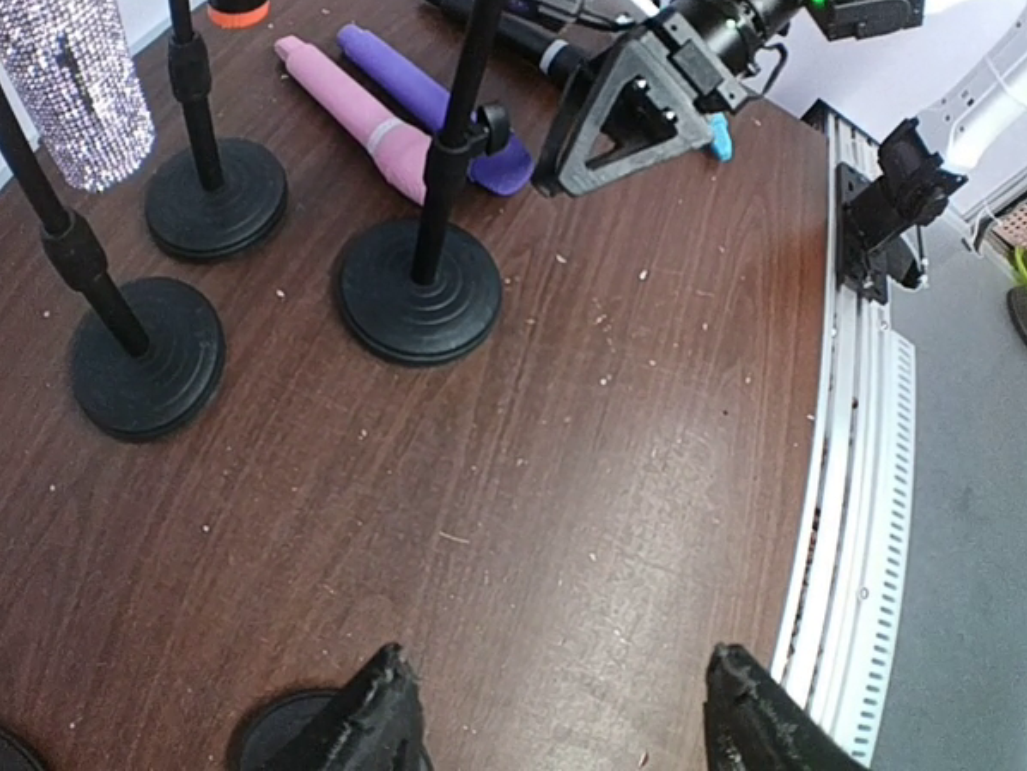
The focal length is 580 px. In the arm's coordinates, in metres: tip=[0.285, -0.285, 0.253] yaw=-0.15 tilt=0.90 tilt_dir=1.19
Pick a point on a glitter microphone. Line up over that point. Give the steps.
Glitter microphone: pixel (102, 122)
Spot straight below the gripper: (443, 641)
Gap right in the picture ≈ -0.140 m
Gap up in the picture ≈ 0.129 m
Picture right, in the arm's axes = (cos(yaw), sin(yaw)) = (cos(-0.15), sin(-0.15)) = (0.989, -0.149)
Picture up, in the arm's axes = (-sin(yaw), cos(yaw)) = (0.149, 0.989)
Move = gap right × picture right + gap up × picture up = -0.140 × (0.989, -0.149) + 0.129 × (0.149, 0.989) = (-0.119, 0.148) m
Target = tip + move = (0.285, -0.285) + (-0.119, 0.148) = (0.166, -0.137) m
Distance to move = √((-0.119)² + 0.148²) = 0.190 m
Lined up already (within 0.02 m)? 0.190 ≥ 0.02, so no
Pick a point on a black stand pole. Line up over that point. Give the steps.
Black stand pole: pixel (217, 200)
Spot straight below the gripper: (443, 641)
Gap right in the picture ≈ -0.189 m
Gap up in the picture ≈ 0.262 m
Picture right, in the arm's axes = (cos(yaw), sin(yaw)) = (cos(-0.15), sin(-0.15)) = (0.989, -0.149)
Picture up, in the arm's axes = (-sin(yaw), cos(yaw)) = (0.149, 0.989)
Move = gap right × picture right + gap up × picture up = -0.189 × (0.989, -0.149) + 0.262 × (0.149, 0.989) = (-0.148, 0.287) m
Target = tip + move = (0.285, -0.285) + (-0.148, 0.287) = (0.137, 0.002) m
Distance to move = √((-0.148)² + 0.287²) = 0.323 m
Lined up already (within 0.02 m)? 0.323 ≥ 0.02, so no
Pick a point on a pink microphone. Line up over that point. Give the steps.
Pink microphone: pixel (395, 143)
Spot straight below the gripper: (443, 641)
Gap right in the picture ≈ -0.070 m
Gap up in the picture ≈ 0.320 m
Picture right, in the arm's axes = (cos(yaw), sin(yaw)) = (cos(-0.15), sin(-0.15)) = (0.989, -0.149)
Picture up, in the arm's axes = (-sin(yaw), cos(yaw)) = (0.149, 0.989)
Move = gap right × picture right + gap up × picture up = -0.070 × (0.989, -0.149) + 0.320 × (0.149, 0.989) = (-0.022, 0.327) m
Target = tip + move = (0.285, -0.285) + (-0.022, 0.327) = (0.263, 0.042) m
Distance to move = √((-0.022)² + 0.327²) = 0.328 m
Lined up already (within 0.02 m)? 0.328 ≥ 0.02, so no
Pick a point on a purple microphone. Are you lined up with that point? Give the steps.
Purple microphone: pixel (502, 170)
Spot straight below the gripper: (443, 641)
Gap right in the picture ≈ 0.011 m
Gap up in the picture ≈ 0.322 m
Picture right, in the arm's axes = (cos(yaw), sin(yaw)) = (cos(-0.15), sin(-0.15)) = (0.989, -0.149)
Picture up, in the arm's axes = (-sin(yaw), cos(yaw)) = (0.149, 0.989)
Move = gap right × picture right + gap up × picture up = 0.011 × (0.989, -0.149) + 0.322 × (0.149, 0.989) = (0.059, 0.317) m
Target = tip + move = (0.285, -0.285) + (0.059, 0.317) = (0.344, 0.032) m
Distance to move = √(0.059² + 0.317²) = 0.322 m
Lined up (within 0.02 m)? 0.322 ≥ 0.02, so no
